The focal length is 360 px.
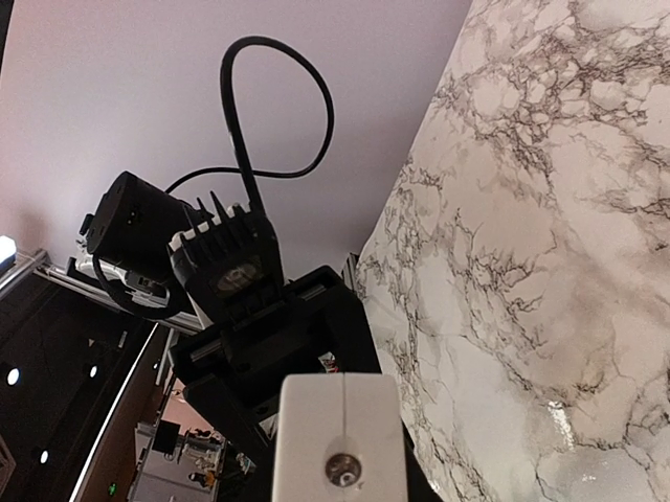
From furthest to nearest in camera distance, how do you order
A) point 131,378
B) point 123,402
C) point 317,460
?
point 131,378 → point 123,402 → point 317,460

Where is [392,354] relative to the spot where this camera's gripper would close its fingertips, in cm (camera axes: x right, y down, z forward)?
(7.4, 7.2, 31.0)

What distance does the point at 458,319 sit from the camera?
302 millimetres

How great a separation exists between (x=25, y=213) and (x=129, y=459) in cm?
421.3

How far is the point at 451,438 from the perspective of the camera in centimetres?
24.5

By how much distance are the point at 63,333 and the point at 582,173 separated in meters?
4.942

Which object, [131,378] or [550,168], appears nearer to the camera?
[550,168]

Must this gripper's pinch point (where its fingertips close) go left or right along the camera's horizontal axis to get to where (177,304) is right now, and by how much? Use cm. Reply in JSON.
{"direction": "left", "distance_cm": 11.9}

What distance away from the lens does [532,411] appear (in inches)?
7.18

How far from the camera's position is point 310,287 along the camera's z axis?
0.189m

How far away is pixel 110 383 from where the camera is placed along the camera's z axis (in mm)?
4113

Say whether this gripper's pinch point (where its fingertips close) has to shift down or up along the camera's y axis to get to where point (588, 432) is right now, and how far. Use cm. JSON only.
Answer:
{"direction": "down", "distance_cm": 4.5}

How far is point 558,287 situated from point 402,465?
7.60 inches

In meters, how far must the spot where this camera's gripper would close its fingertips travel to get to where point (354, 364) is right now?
0.066

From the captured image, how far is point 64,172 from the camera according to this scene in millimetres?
620

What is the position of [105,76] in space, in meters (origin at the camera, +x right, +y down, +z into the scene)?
(-0.421, -0.326, 0.542)

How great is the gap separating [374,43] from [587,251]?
0.521m

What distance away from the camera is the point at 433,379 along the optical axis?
303 mm

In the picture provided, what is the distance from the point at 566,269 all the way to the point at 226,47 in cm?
60.2

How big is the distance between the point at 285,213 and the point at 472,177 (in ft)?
1.338

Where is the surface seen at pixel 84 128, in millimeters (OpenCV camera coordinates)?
(-486, -242, 583)

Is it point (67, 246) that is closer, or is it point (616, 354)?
point (616, 354)

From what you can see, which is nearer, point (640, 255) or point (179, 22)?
point (640, 255)

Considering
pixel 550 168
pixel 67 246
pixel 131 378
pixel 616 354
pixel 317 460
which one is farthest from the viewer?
pixel 131 378

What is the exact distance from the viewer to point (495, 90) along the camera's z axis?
1.132 ft

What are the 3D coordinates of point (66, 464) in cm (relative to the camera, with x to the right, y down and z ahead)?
(-300.1, 249.3, 287.2)

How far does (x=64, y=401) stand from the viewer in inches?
132.58
